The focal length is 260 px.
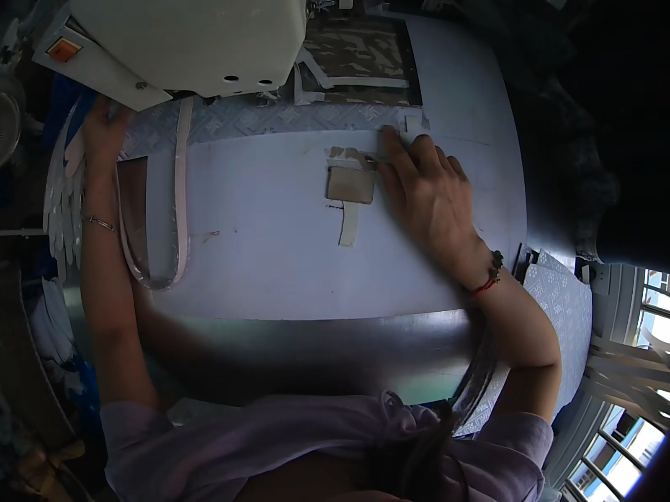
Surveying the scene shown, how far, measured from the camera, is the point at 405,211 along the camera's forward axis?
255 millimetres

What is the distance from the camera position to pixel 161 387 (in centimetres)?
27.1

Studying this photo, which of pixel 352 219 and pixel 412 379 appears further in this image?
pixel 412 379

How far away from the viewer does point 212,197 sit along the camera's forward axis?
0.269 m

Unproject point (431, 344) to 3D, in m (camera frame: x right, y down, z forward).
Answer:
(0.127, 0.120, 0.302)

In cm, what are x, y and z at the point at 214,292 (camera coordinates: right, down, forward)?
(-14.4, 5.0, 28.2)

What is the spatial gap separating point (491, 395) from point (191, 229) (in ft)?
1.557

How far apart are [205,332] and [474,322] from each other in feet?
1.157

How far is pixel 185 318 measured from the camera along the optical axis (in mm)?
283

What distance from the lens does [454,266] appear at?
0.791ft

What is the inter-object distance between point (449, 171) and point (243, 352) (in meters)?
0.312

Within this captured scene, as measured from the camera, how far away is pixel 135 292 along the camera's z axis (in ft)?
0.911

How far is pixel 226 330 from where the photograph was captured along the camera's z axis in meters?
0.285

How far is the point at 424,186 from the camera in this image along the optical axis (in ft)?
0.761

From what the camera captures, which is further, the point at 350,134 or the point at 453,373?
the point at 453,373

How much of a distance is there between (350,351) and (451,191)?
212mm

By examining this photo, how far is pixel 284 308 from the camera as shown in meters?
0.287

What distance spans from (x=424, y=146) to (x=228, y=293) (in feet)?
0.894

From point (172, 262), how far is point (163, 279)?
34 mm

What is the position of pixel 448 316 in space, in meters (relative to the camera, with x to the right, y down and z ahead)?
(0.146, 0.084, 0.301)

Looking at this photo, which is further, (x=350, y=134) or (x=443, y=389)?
(x=443, y=389)
